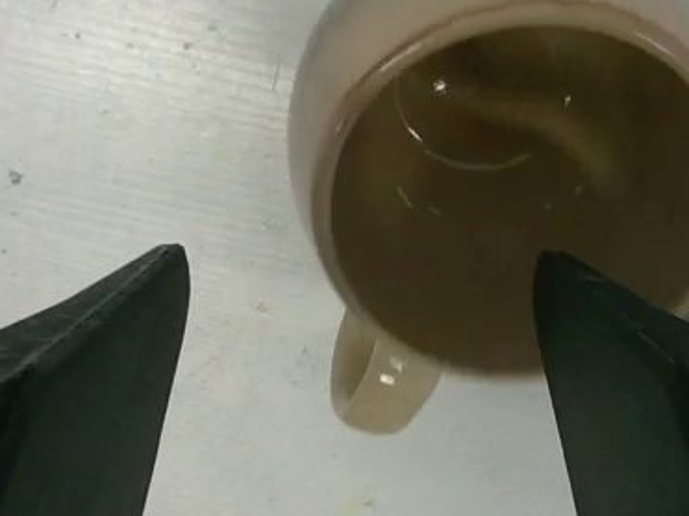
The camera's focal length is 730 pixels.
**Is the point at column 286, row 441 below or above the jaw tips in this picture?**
below

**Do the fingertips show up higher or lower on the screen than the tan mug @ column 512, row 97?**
lower

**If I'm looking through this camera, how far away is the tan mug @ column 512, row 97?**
8.3 inches

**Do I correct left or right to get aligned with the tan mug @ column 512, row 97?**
right

